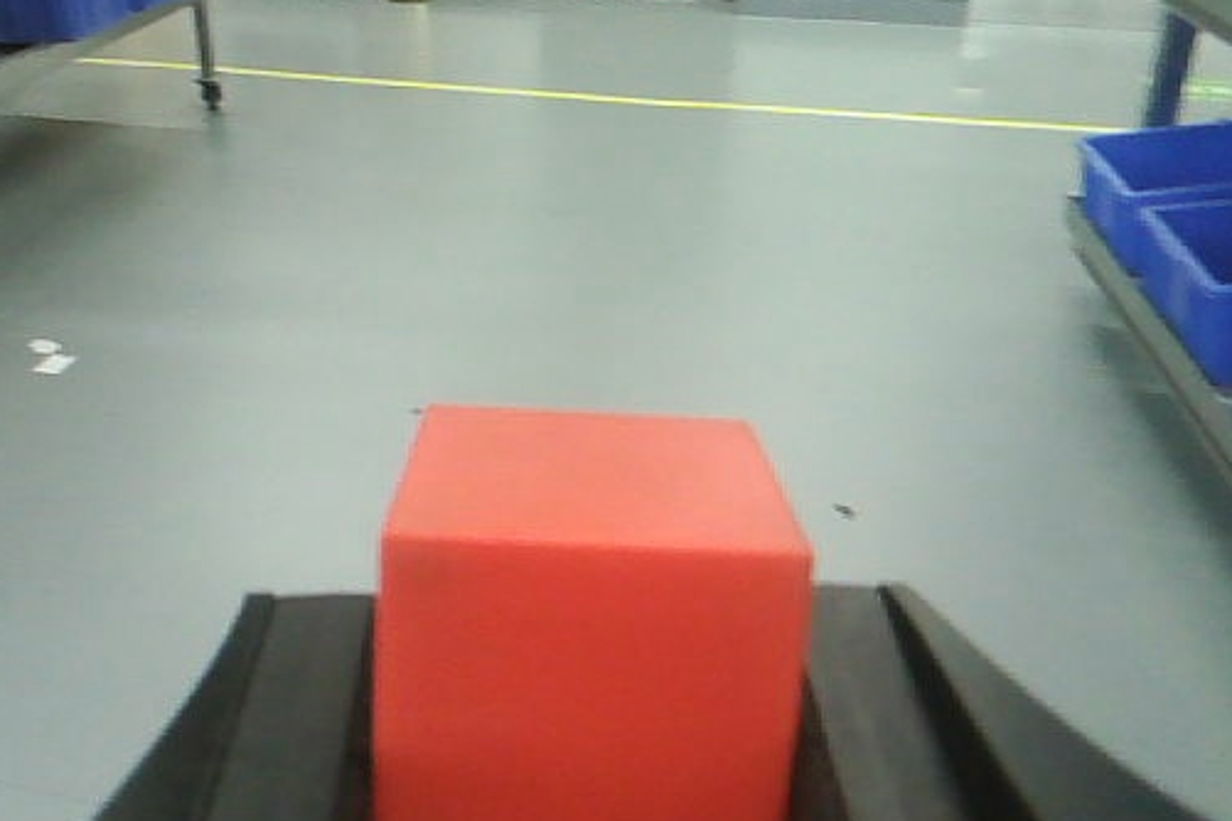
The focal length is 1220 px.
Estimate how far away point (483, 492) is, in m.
0.106
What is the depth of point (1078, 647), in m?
1.537
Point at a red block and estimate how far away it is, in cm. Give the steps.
Location: (593, 593)
Opposite edges: (376, 654), (803, 670)
Span in the image = sqrt((803 - 376)^2 + (670 - 654)^2) = 427 px
Real span ≈ 3.7 cm
Distance = focal length * real span / span in the image = 1220 * 3.7 / 427 = 10.6 cm
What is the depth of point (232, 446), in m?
1.950
